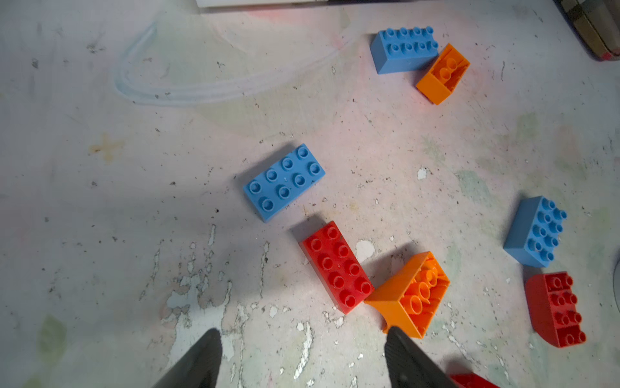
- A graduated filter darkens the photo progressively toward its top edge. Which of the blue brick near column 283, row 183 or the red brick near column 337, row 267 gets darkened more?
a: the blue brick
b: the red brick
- a
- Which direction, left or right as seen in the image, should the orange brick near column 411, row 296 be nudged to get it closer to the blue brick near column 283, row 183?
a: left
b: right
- a
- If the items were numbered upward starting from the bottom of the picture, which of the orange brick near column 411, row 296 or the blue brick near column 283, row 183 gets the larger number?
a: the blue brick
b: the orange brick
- a
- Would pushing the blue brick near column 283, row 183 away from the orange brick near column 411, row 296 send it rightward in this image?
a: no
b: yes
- a
